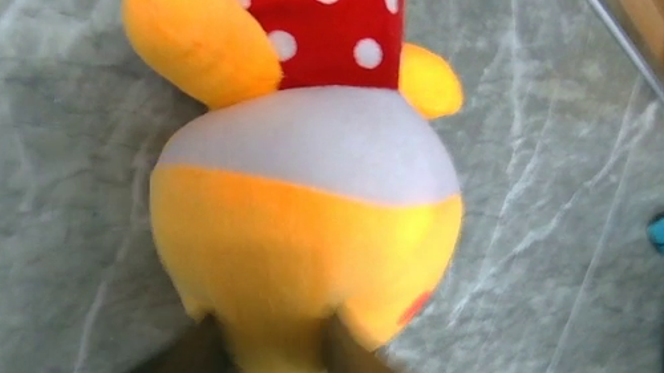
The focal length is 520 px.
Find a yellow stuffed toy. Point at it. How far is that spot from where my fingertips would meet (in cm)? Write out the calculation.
Where the fingertips would meet: at (277, 309), depth ≈ 14.9 cm
Yellow stuffed toy: at (307, 203), depth ≈ 11.4 cm
Forward = object depth - fingertip depth = 11.4 - 14.9 = -3.5 cm
Right of the fingertips ≈ 0.8 cm
Down from the fingertips ≈ -2.7 cm
Total distance = √(forward² + right² + down²) = √((-3.5)² + 0.8² + (-2.7)²) = 4.5 cm
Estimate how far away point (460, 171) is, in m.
0.26
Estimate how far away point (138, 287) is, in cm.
18.7
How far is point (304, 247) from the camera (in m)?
0.12
